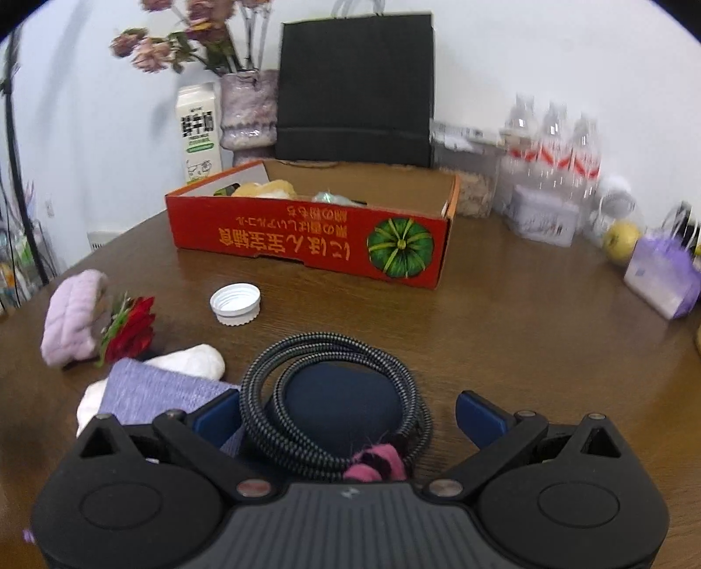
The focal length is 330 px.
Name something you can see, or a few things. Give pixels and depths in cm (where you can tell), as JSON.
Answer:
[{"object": "tin", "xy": [543, 215], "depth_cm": 40.0}, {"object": "red cardboard box", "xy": [307, 237], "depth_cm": 29.8}, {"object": "small purple bag", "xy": [662, 276]}, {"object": "white bottle cap", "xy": [235, 303], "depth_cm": 24.2}, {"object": "red flower clip", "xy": [129, 328], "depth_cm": 18.2}, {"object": "coiled braided cable", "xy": [338, 394]}]

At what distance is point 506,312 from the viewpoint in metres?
0.267

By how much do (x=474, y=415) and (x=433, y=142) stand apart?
435 millimetres

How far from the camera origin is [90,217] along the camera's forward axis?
34.91 inches

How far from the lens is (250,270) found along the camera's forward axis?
316mm

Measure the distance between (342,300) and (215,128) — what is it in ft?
1.450

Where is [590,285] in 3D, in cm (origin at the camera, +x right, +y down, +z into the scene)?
(28.8, -3.6, 31.5)

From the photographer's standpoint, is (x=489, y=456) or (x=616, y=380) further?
(x=616, y=380)

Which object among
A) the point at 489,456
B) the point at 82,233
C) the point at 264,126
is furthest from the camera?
the point at 82,233

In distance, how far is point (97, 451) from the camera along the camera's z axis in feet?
0.204

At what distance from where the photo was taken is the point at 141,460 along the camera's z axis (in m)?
0.055

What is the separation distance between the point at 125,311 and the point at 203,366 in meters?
0.078

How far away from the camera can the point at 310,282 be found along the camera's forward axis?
0.976ft

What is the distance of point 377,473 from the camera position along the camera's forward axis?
103 millimetres

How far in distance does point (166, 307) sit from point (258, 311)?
0.096 m

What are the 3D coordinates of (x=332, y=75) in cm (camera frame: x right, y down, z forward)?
(-3.0, -37.0, 40.0)

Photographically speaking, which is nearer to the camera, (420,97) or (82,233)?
(420,97)

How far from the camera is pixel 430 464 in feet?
0.509
